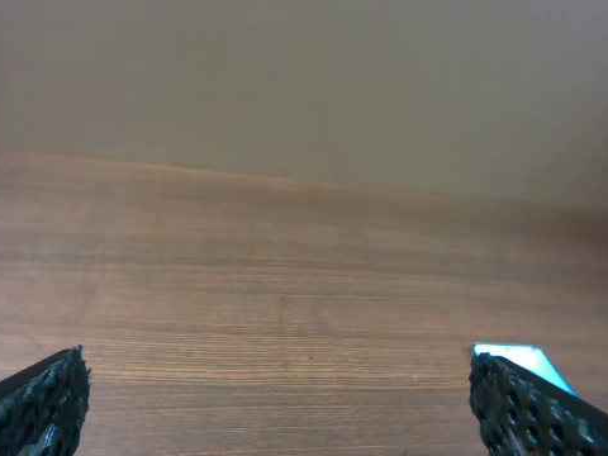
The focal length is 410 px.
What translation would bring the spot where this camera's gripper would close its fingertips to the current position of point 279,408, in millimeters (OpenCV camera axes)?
(-13, 92, 191)

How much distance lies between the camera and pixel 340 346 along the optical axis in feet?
1.148

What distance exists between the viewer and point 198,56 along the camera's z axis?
0.533 m

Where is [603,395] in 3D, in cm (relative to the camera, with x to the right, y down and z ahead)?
(25.8, 14.4, 35.9)

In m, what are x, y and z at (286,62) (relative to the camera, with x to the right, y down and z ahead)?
(-0.023, -0.223, 0.554)

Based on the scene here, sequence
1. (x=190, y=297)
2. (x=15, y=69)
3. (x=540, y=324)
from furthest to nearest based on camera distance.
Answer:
(x=15, y=69), (x=540, y=324), (x=190, y=297)

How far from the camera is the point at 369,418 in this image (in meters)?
0.293

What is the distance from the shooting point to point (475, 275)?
19.39 inches

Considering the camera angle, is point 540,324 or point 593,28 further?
point 593,28

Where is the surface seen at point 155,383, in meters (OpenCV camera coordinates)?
(-0.104, 0.109, 0.283)

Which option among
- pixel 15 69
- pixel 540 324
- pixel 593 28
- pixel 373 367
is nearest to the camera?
pixel 373 367

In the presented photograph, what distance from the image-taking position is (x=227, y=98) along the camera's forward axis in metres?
0.567

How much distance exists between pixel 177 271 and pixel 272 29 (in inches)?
13.37

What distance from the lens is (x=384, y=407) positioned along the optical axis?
0.304 meters

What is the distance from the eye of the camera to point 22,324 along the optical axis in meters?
0.303

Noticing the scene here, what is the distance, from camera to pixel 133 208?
47.9cm

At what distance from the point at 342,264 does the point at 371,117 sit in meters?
0.262

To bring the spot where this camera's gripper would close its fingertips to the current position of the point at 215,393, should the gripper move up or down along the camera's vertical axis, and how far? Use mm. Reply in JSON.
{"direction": "down", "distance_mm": 82}

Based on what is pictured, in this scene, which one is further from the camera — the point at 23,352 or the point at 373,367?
the point at 373,367

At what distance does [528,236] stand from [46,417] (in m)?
0.666

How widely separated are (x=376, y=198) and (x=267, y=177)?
6.69 inches

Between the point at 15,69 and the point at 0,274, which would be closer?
the point at 0,274

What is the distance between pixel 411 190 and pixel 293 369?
447 mm

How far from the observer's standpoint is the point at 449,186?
69.6 cm

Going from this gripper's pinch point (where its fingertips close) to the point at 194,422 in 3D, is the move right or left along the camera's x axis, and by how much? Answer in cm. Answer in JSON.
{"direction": "left", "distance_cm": 6.7}

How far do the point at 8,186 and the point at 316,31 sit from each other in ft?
1.402

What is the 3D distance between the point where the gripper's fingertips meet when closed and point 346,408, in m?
0.226
